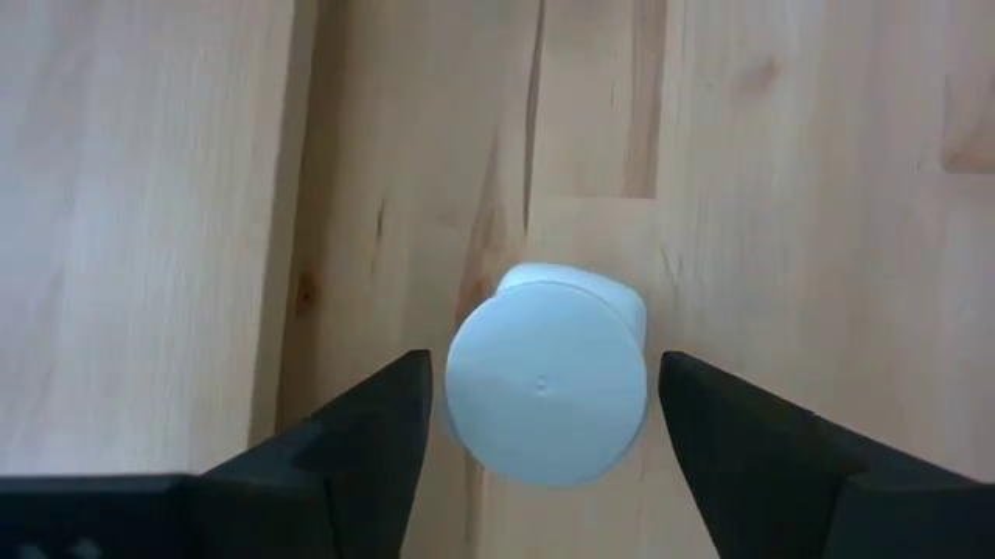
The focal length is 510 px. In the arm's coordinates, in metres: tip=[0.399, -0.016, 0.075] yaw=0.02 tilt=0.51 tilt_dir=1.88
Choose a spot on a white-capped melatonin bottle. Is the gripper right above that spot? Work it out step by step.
White-capped melatonin bottle: at (548, 381)
Going straight down, the gripper lands at: (548, 372)
Gap right in the image ≈ 0.001 m
Gap up in the image ≈ -0.001 m
Image right, in the arm's axes = (cos(yaw), sin(yaw)) = (cos(0.02), sin(0.02)) = (1.000, 0.020)
Image up, in the arm's axes = (-sin(yaw), cos(yaw)) = (-0.020, 1.000)
Move = gap right × image right + gap up × image up = 0.001 × (1.000, 0.020) + (-0.001) × (-0.020, 1.000) = (0.001, -0.001) m
Goal = tip + move = (0.399, -0.016) + (0.001, -0.001) = (0.400, -0.017) m
Distance to move = √(0.001² + (-0.001)²) = 0.001 m
Lined up (within 0.02 m)? 0.001 < 0.02, so yes
